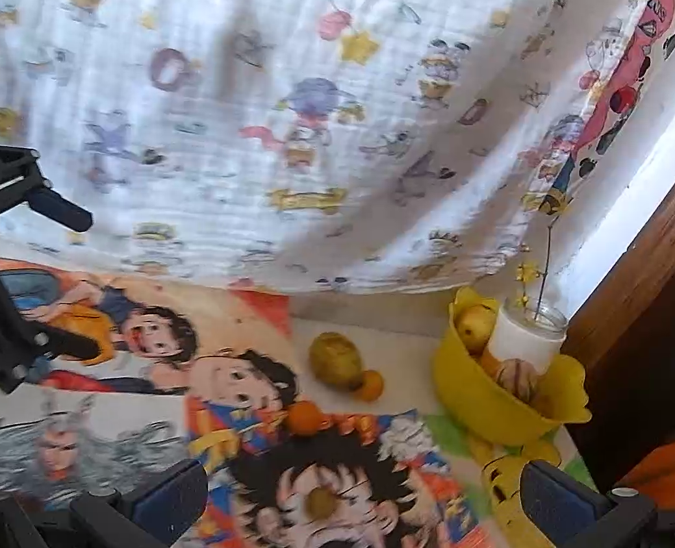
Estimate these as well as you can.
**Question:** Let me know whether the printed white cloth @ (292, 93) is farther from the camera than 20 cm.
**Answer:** yes

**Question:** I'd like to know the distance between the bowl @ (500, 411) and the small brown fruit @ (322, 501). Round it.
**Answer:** around 22 cm

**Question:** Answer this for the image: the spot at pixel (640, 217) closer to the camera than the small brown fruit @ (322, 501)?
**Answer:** no

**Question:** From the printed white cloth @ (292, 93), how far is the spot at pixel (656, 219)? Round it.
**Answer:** around 48 cm

